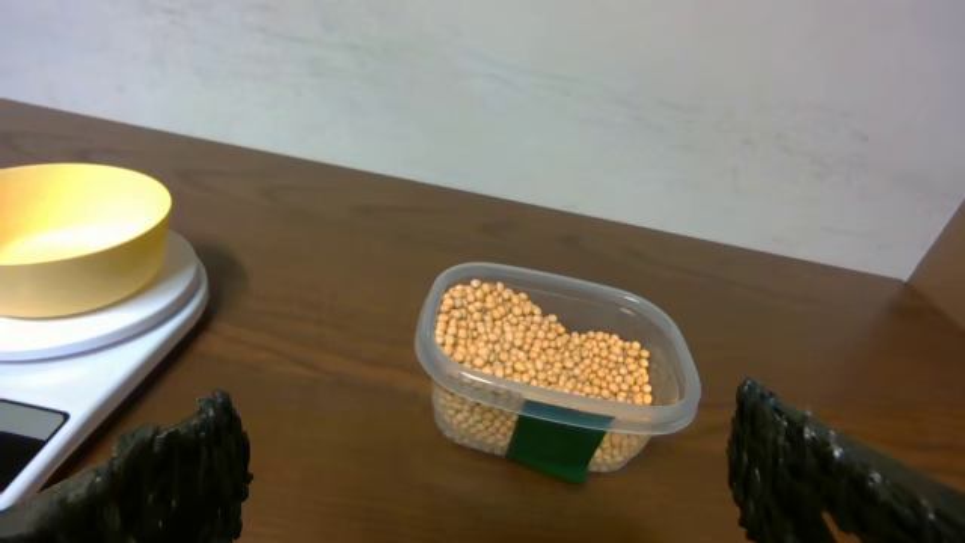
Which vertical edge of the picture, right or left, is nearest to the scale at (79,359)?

Left.

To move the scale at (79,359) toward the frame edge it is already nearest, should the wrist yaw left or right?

Right.

